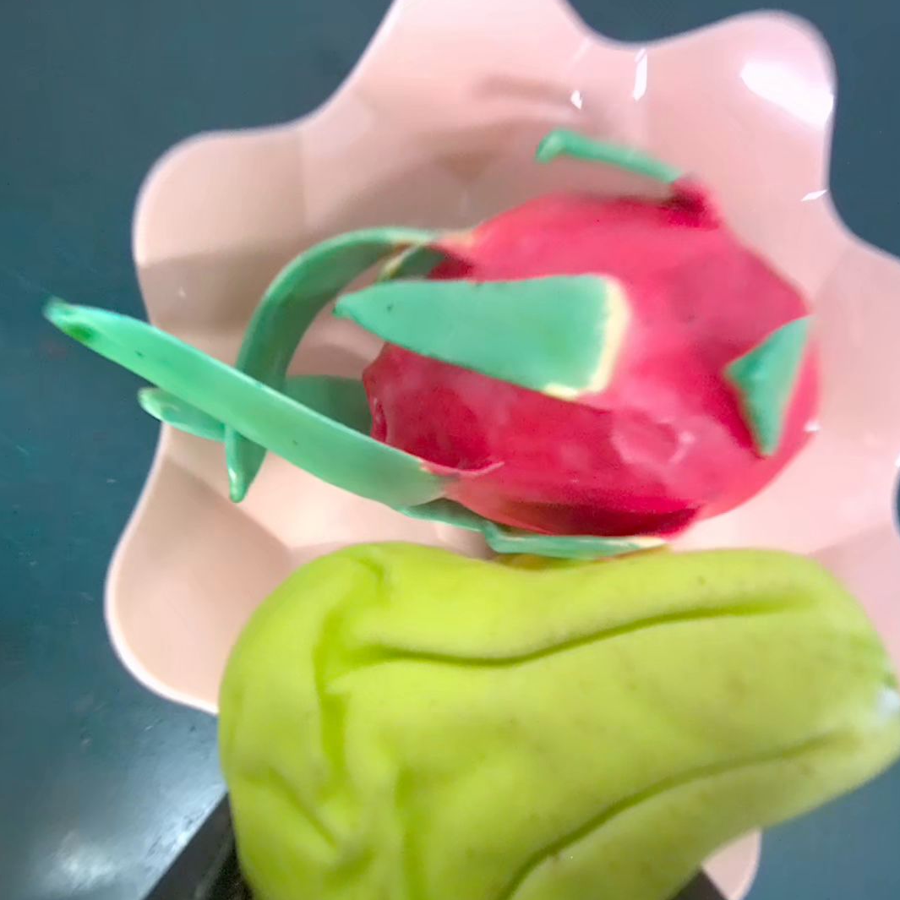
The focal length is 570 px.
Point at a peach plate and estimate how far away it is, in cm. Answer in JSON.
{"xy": [480, 71], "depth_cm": 16.7}
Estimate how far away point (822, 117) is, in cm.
17.5
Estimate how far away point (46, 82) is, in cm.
19.1
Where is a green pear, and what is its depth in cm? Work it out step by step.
Location: (502, 740)
Edge pixels: (225, 777), (872, 777)
Apparent size = 872 - 225 = 647 px
Physical size ≈ 8.5 cm
Depth = focal length · physical size / apparent size = 570 · 8.5 / 647 = 7.5 cm
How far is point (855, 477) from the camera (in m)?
0.195
